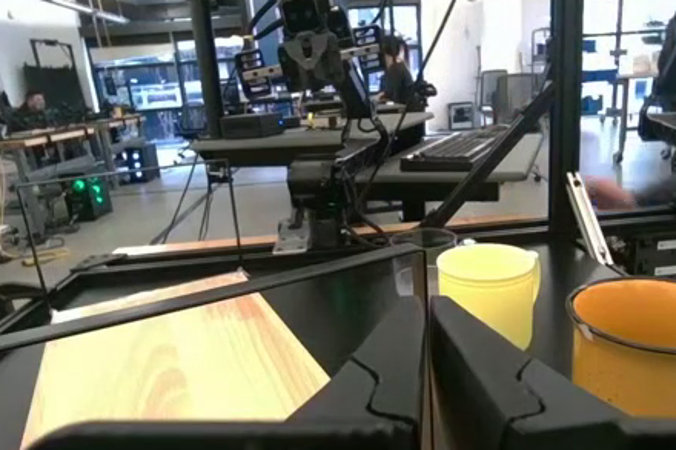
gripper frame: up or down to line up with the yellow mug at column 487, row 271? down
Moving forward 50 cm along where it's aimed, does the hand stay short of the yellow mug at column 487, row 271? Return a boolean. false
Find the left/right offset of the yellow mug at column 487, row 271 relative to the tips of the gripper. right: 3.3 in
